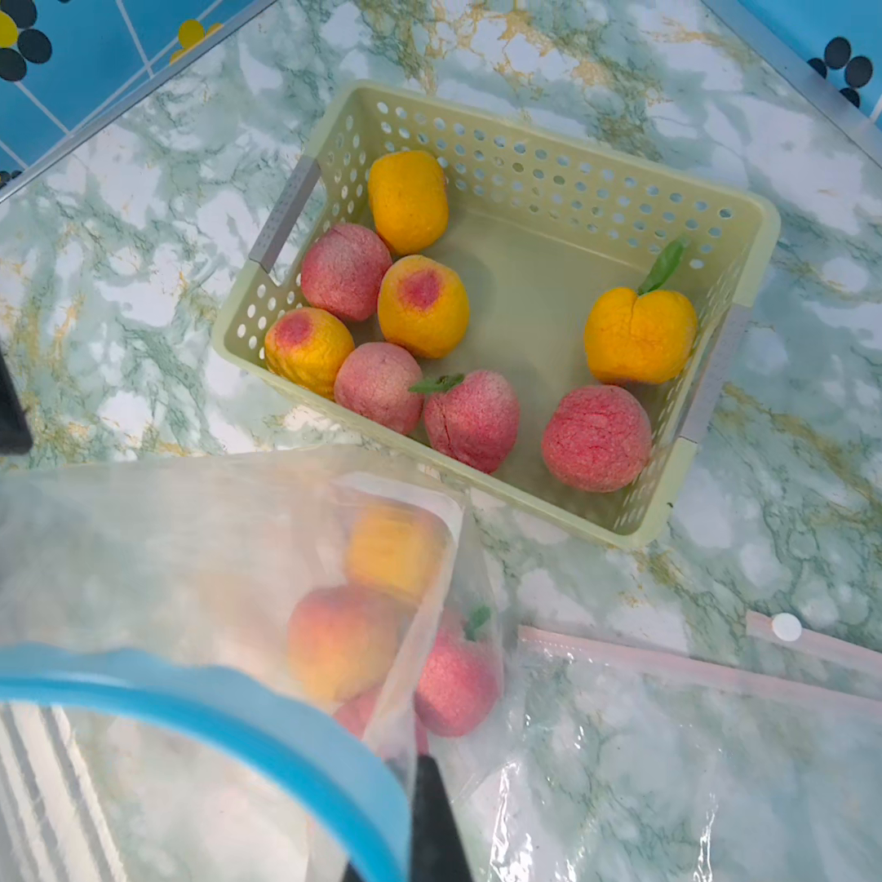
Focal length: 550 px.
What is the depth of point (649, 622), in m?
0.357
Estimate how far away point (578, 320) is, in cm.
40.0
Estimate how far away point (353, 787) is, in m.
0.075
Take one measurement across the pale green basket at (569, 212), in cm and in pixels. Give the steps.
Physical span ≈ 29.6 cm
Edge pixels: (283, 195), (721, 389)
Span in the image = √((721 − 283)² + (389 − 195)²) = 479 px
